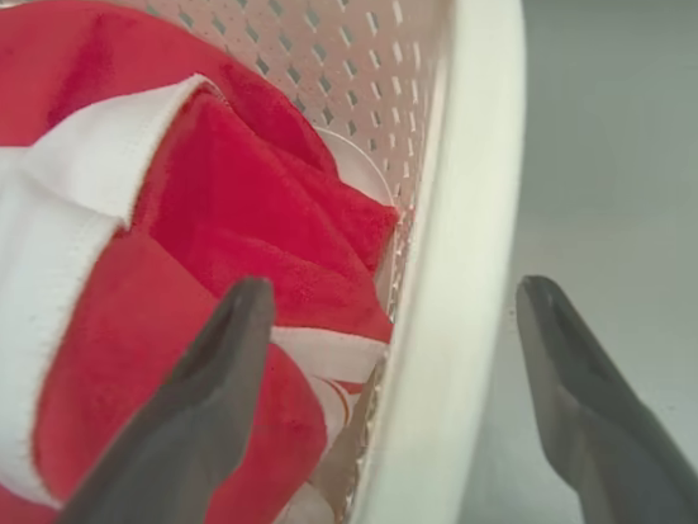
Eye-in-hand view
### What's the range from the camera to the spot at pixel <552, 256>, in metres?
Somewhere near 0.230 m.

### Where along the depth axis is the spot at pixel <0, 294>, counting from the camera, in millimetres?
Close to 124 mm.

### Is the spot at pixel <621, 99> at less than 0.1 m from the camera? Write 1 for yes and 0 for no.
0

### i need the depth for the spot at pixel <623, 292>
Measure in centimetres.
The depth is 22.2 cm.

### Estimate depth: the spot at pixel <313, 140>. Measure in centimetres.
It's about 21.3 cm away.

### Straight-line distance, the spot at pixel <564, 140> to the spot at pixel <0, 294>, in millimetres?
Around 201 mm.

